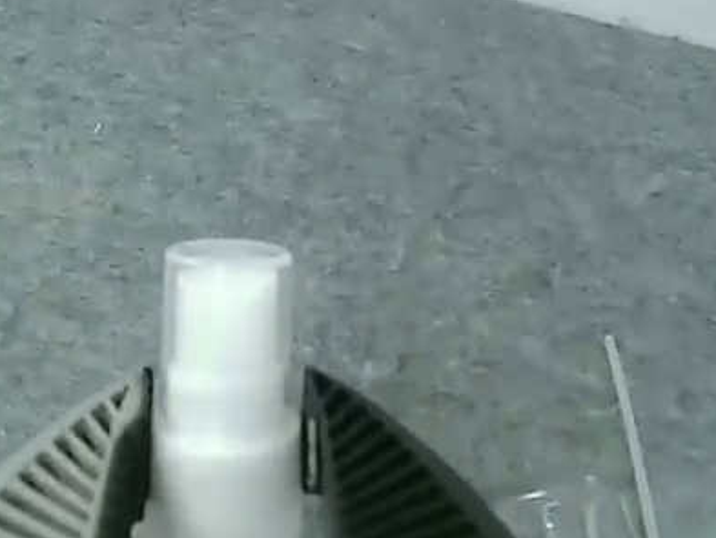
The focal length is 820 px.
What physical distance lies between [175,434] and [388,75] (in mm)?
293

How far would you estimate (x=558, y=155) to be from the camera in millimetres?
375

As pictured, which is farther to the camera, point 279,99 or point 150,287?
point 279,99

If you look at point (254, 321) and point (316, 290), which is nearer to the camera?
point (254, 321)

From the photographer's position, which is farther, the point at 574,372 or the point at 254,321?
the point at 574,372

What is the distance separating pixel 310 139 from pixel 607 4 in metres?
0.19

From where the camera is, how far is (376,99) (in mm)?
373

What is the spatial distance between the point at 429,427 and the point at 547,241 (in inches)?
4.08

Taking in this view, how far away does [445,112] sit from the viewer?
0.38 metres

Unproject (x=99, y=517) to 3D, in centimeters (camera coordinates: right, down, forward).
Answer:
(-3.0, 2.9, 9.3)

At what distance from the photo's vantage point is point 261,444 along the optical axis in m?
0.12

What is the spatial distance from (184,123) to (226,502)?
0.809 feet

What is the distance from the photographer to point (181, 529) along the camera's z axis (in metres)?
0.12

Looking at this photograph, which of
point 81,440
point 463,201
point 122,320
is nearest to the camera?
point 81,440

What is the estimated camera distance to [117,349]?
10.70 inches

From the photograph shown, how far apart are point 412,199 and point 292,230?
0.06 meters

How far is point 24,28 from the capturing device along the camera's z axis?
1.159 ft

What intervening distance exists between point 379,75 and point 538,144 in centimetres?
7.8

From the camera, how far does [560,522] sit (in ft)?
0.89

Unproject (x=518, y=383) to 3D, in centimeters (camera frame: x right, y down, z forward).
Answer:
(5.6, 4.1, 29.9)

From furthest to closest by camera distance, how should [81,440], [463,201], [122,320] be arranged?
[463,201], [122,320], [81,440]

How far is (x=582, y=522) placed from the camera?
0.27m

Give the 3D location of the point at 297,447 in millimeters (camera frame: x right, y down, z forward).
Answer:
(-9, 27, 124)
